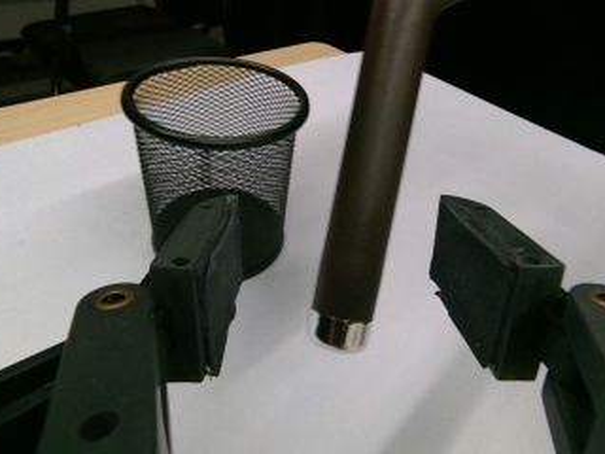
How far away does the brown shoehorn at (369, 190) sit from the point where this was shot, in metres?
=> 0.111 metres.
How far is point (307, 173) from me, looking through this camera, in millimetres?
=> 331 millimetres.
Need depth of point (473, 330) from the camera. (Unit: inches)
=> 3.5 inches.
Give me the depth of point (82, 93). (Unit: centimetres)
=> 42.3 centimetres.
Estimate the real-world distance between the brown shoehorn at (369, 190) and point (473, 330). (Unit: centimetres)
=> 4.4 centimetres.
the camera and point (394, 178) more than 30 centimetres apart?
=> No.
